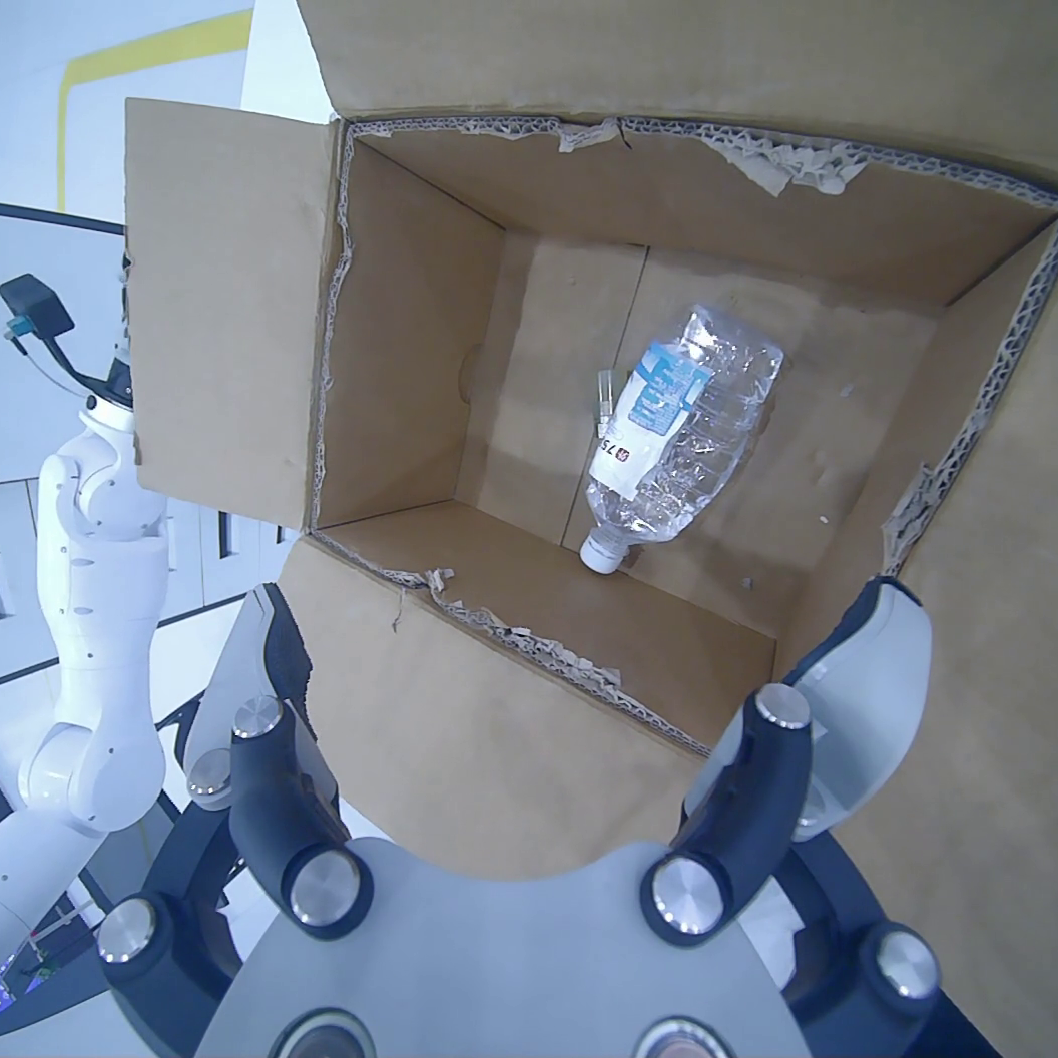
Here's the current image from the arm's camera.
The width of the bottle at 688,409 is three inches.
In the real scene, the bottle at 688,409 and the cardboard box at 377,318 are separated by eight inches, point to point.
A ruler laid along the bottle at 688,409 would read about seven inches.
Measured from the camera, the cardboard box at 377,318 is twelve inches away.
